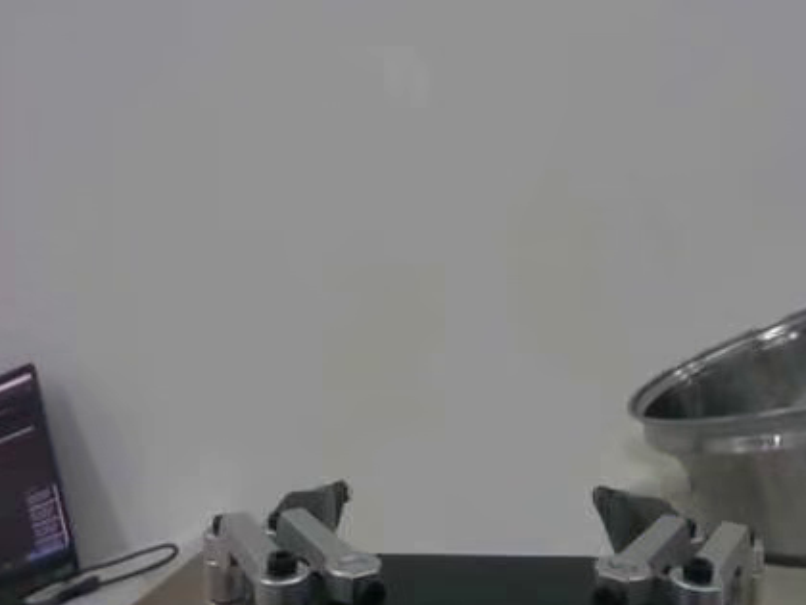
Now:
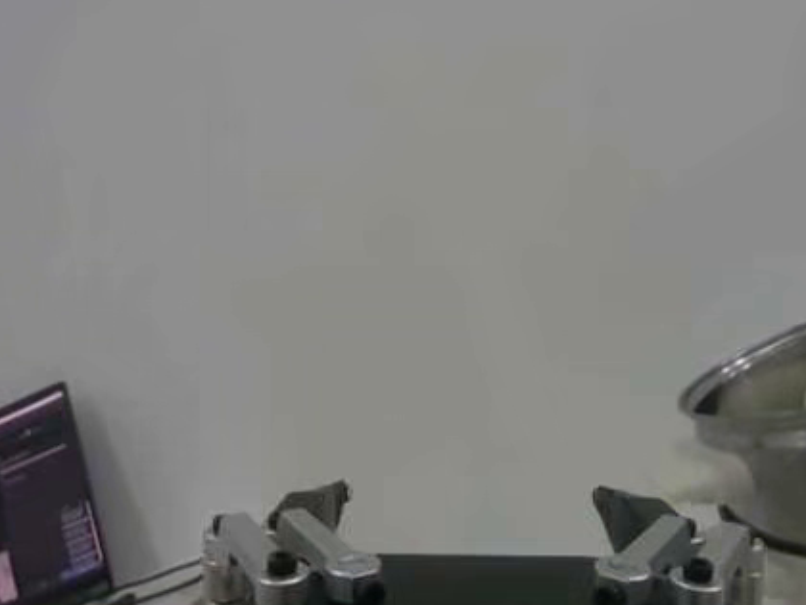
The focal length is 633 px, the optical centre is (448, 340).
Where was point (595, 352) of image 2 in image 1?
[563, 348]
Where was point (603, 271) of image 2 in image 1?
[573, 269]
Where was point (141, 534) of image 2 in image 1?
[108, 518]
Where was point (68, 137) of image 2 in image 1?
[41, 116]
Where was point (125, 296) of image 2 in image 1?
[97, 279]
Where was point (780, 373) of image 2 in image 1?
[731, 377]
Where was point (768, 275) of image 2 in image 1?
[734, 278]
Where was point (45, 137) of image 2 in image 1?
[17, 115]
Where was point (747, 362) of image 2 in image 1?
[699, 365]
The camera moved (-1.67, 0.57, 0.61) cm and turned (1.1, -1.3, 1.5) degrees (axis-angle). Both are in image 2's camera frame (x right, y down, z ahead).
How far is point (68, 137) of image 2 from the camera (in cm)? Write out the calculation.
In image 1: (41, 116)
Lens distortion: small
Without the rotation = (41, 116) rotated by (-1.1, 1.3, -1.5) degrees = (58, 143)
Shift in x = 58 − 68 = -10 px
Pixels from centre = 58 − 448 = -390 px
Depth = (focal length × move right − pixels from centre × move ahead) ÷ shift = (633 × (-1.67) − (-390) × 0.61) ÷ (-10) = (-1057.11 − (-237.9)) ÷ (-10) = -819.21 ÷ (-10) = 81.9 cm
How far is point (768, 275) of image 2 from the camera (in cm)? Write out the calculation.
In image 1: (734, 278)
Lens distortion: small
Without the rotation = (734, 278) rotated by (-1.1, 1.3, -1.5) degrees = (749, 282)
Shift in x = 749 − 768 = -19 px
Pixels from centre = 749 − 448 = 301 px
Depth = (focal length × move right − pixels from centre × move ahead) ÷ shift = (633 × (-1.67) − 301 × 0.61) ÷ (-19) = (-1057.11 − 183.61) ÷ (-19) = -1240.72 ÷ (-19) = 65.3 cm
